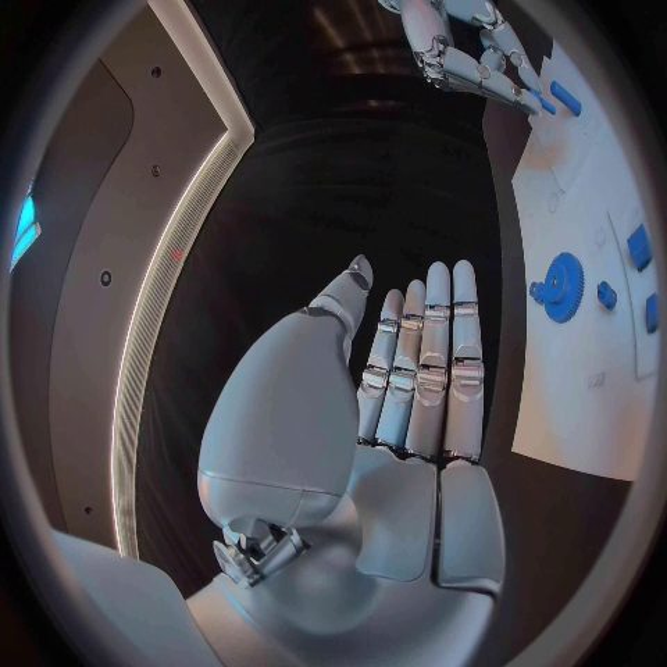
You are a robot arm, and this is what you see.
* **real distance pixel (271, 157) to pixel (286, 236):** 68.2 cm
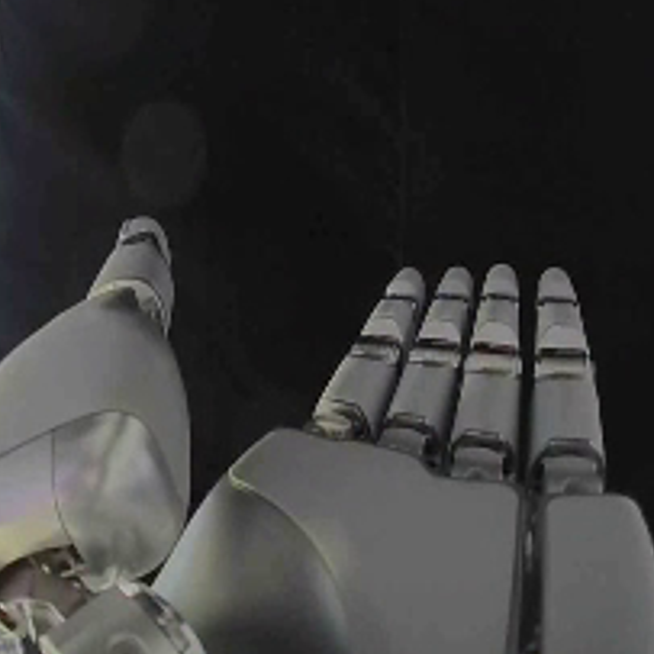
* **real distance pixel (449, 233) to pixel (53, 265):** 94.1 cm
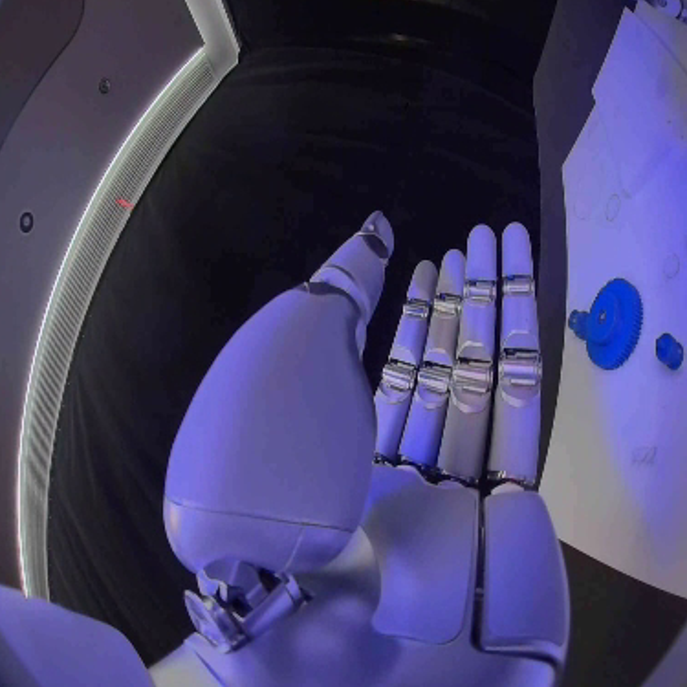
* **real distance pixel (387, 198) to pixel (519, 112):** 66.8 cm
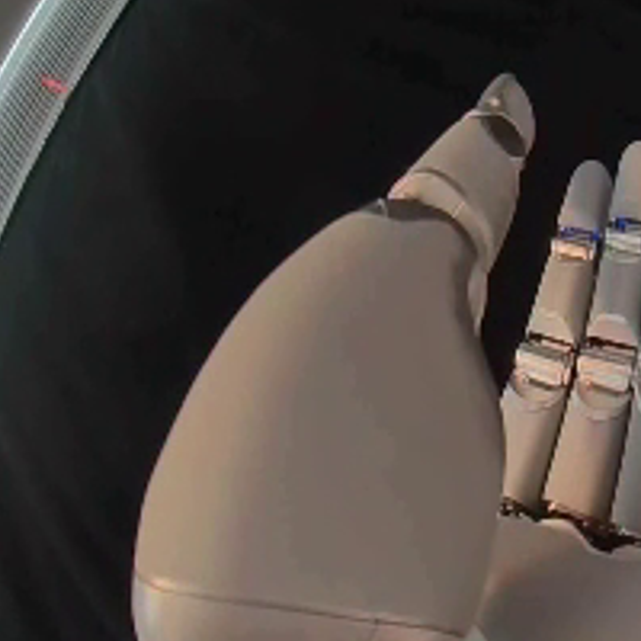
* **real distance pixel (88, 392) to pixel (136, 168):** 42.1 cm
